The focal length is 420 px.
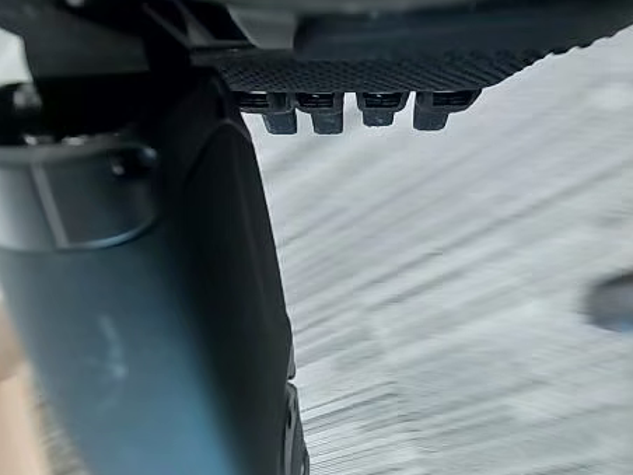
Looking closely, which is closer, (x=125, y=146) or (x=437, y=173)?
(x=125, y=146)

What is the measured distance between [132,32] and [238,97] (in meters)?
0.043

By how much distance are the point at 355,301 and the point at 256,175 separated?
634 mm

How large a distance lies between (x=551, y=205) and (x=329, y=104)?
50.0cm

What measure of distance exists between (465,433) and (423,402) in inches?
2.74

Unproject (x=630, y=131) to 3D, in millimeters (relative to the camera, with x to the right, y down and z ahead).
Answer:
(377, -128, 466)

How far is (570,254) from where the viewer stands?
506 millimetres

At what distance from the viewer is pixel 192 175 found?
0.170 ft

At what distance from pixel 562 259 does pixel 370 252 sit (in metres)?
0.278

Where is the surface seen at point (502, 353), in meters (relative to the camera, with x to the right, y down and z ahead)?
(0.252, 0.158, 0.556)

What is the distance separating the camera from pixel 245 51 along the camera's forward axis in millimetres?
64

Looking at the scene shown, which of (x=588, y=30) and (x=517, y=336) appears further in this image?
(x=517, y=336)

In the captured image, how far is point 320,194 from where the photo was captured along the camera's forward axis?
0.729 m

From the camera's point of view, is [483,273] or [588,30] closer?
[588,30]

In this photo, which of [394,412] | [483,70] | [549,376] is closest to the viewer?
[483,70]

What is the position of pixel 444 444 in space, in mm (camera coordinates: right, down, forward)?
(185, 299, 605)

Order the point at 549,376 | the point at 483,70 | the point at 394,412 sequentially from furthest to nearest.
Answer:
the point at 394,412
the point at 549,376
the point at 483,70

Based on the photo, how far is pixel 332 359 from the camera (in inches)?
28.14

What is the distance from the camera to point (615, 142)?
476 mm

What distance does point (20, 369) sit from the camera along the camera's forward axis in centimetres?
119.2

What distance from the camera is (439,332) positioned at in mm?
607

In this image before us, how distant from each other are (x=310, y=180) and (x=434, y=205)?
23.5cm

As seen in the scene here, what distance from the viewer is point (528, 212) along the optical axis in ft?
1.749
